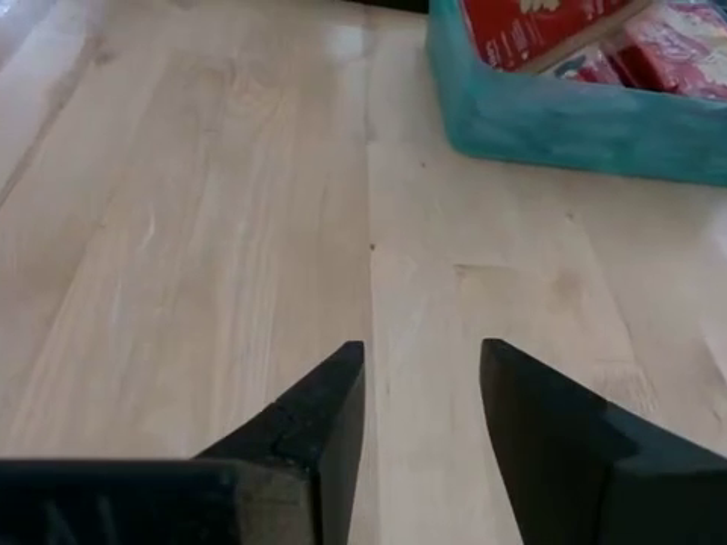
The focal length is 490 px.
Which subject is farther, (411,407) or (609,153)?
(609,153)

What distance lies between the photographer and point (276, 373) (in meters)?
0.213

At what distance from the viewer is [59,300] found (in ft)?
0.716

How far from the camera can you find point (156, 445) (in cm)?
18.7

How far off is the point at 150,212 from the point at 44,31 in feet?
0.641

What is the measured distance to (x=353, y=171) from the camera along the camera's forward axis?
0.998 feet

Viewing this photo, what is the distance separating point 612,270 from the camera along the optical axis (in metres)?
0.287

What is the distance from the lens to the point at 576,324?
10.12 inches

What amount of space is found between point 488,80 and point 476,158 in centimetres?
6.0

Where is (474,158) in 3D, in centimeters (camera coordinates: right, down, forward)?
(7.6, -7.8, 33.4)

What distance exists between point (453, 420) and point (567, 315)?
3.70 inches

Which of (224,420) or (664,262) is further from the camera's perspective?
(664,262)

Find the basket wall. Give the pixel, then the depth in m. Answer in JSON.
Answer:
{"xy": [599, 137], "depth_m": 0.319}

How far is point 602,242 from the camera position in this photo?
30.0cm

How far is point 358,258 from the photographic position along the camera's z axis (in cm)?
26.1

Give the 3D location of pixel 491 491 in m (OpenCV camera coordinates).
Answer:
(0.052, 0.089, 0.196)

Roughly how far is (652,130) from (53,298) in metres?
0.356

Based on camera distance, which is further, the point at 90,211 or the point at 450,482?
the point at 90,211
